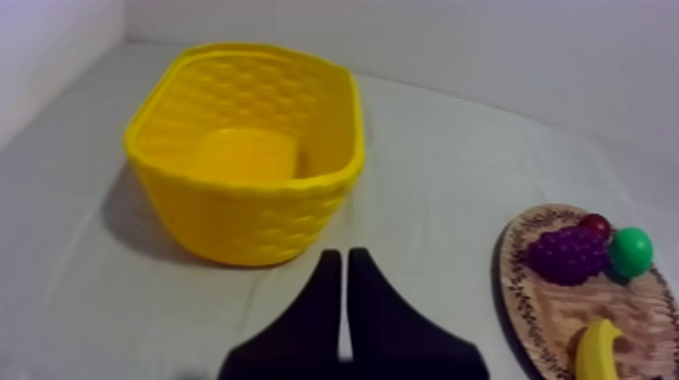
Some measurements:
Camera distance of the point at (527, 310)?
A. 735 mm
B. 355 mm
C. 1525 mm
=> B
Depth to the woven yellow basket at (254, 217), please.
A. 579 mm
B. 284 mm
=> B
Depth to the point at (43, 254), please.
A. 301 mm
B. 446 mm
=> A
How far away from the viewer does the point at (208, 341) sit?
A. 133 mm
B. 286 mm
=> B
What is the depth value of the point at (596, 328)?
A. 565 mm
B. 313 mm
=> B
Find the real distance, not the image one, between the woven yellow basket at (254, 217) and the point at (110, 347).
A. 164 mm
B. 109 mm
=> A
